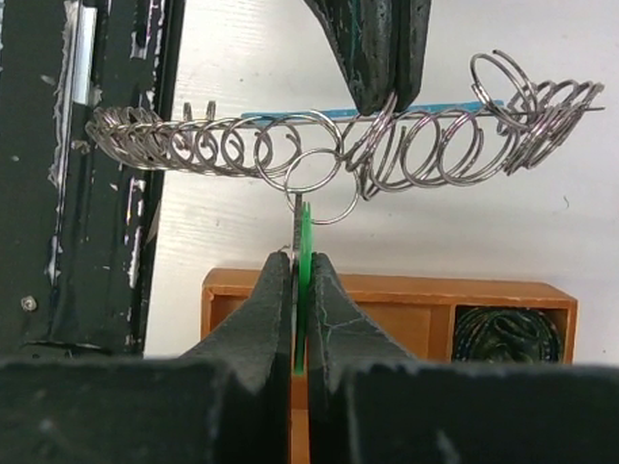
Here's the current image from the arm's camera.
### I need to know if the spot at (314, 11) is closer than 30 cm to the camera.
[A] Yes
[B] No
A

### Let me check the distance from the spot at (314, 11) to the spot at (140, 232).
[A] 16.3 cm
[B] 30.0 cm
B

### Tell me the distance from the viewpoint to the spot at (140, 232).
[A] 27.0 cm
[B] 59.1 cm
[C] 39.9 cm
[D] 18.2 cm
C

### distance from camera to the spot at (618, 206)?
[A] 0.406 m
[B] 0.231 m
A

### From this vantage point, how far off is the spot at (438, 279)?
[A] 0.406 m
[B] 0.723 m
A

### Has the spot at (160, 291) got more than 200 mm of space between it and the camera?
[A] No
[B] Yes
B

